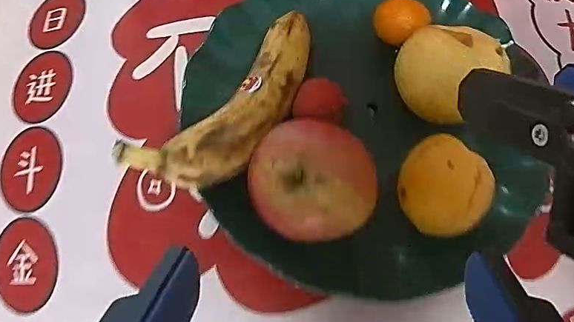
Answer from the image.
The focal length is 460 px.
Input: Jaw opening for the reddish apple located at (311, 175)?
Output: 6.4 centimeters
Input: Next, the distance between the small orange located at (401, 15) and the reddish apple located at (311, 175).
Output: 13.6 centimeters
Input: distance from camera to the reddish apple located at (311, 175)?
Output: 21.5 centimeters
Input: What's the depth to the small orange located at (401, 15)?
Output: 29.1 centimeters
